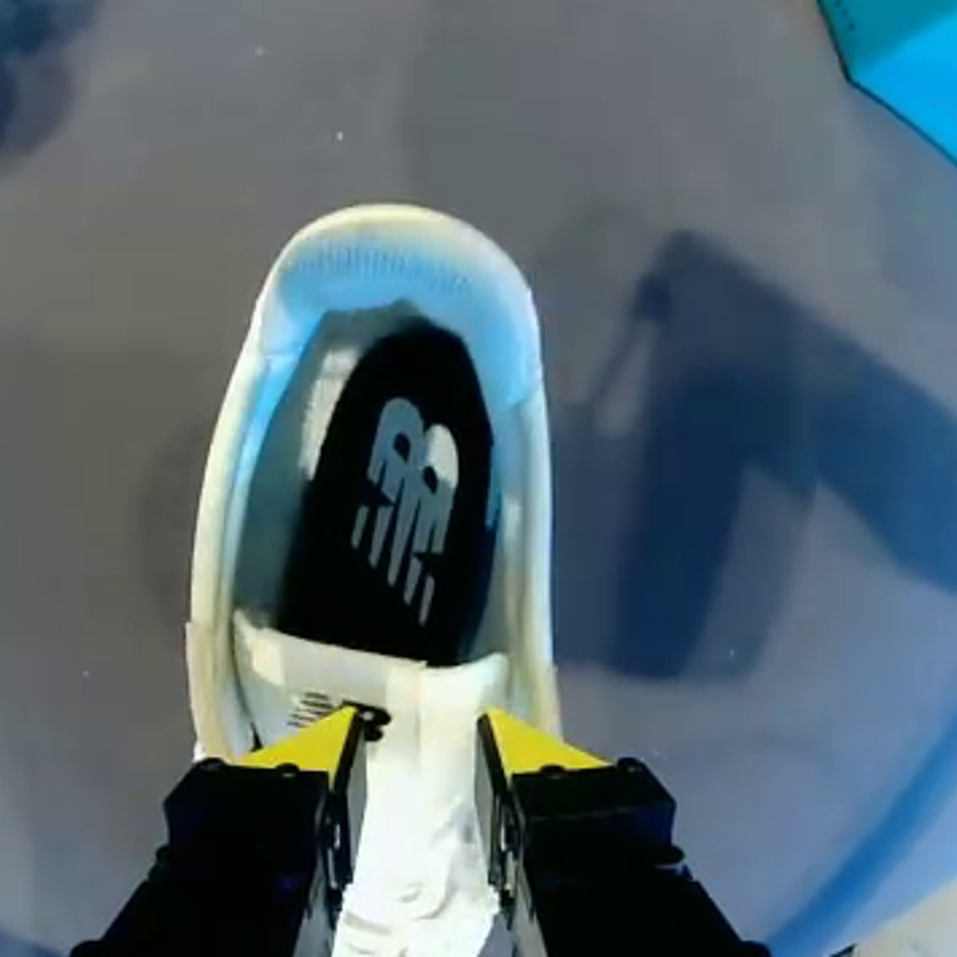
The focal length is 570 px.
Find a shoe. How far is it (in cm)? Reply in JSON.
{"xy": [376, 500], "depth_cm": 15.5}
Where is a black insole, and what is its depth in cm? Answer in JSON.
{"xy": [389, 570], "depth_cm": 15.5}
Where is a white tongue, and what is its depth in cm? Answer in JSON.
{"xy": [394, 899], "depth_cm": 12.1}
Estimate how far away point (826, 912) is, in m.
0.26
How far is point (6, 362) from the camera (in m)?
0.18
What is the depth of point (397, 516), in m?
0.15
